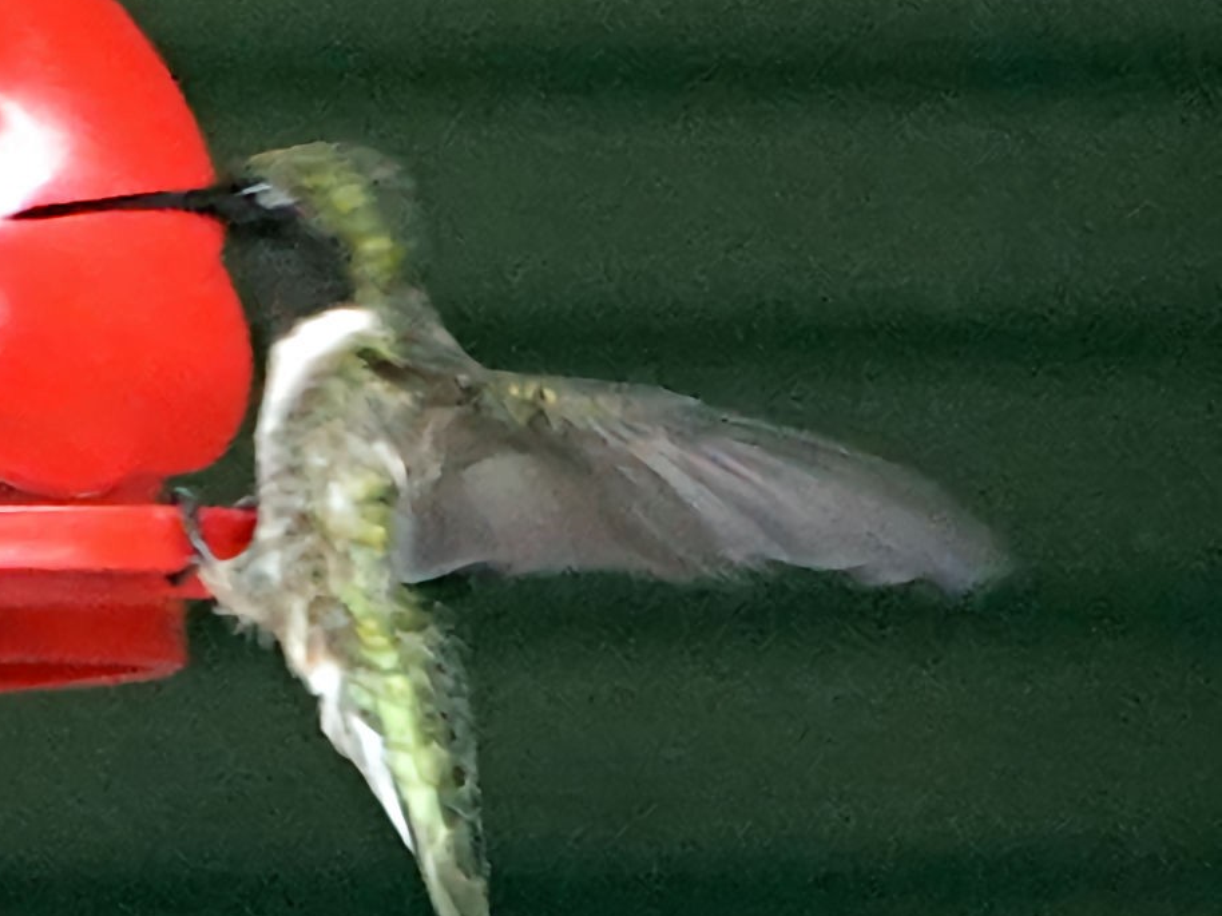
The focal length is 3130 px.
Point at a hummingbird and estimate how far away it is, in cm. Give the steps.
Location: (488, 499)
Edge pixels: (18, 217), (959, 593)
Apparent size = √((959 − 18)² + (593 − 217)²) = 1013 px
Real size ≈ 7.1 cm
Depth = focal length × real size / apparent size = 3130 × 7.1 / 1013 = 21.9 cm
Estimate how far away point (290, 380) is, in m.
0.225
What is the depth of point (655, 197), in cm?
28.6
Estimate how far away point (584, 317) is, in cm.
28.3
